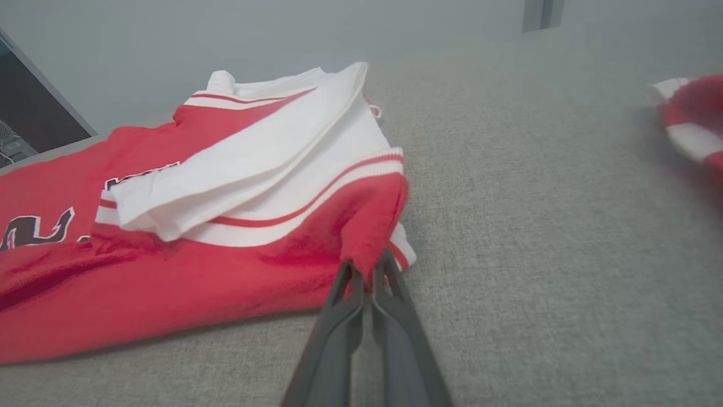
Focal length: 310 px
The estimated depth of the surface at column 254, row 297 from the camera is 115 mm.
The vector from the surface at column 279, row 183 to the surface at column 515, row 348 has a length of 109 mm.
The camera's distance to the surface at column 458, row 371 comes out to 93 mm.
The camera sees the surface at column 436, row 66 at a depth of 251 mm.
The depth of the surface at column 674, row 116 exceeds that of the surface at column 515, row 348 by 24 mm.
The camera sees the surface at column 157, row 323 at a depth of 120 mm.
Relative to the camera, the surface at column 279, row 183 sits at a depth of 137 mm.
